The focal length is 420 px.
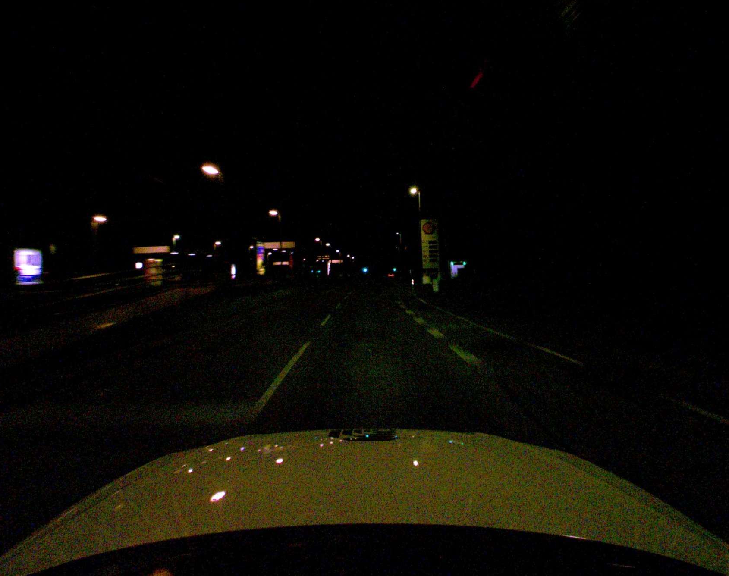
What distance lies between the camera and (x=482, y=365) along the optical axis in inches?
259

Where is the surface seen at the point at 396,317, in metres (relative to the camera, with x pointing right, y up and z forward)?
(1.10, -0.98, 13.99)

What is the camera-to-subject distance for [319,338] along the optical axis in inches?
381

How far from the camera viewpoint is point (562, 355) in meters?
6.86

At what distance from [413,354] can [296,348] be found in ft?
8.03

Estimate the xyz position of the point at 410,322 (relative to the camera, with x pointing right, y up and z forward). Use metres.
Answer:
(1.42, -1.01, 12.64)

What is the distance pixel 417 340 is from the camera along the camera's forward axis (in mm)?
9059

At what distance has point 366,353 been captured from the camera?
7750 millimetres

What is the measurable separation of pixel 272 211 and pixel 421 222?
58.2 feet

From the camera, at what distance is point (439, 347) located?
8.07 metres

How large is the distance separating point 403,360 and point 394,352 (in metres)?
0.80

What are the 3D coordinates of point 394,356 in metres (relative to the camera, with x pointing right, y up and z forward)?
(0.53, -1.18, 7.33)

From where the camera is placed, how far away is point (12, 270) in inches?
1648

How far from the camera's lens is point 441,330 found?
34.6 ft

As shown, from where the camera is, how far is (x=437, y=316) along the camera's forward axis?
14093 mm

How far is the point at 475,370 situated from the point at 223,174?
1171 centimetres

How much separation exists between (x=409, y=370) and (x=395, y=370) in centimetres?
20
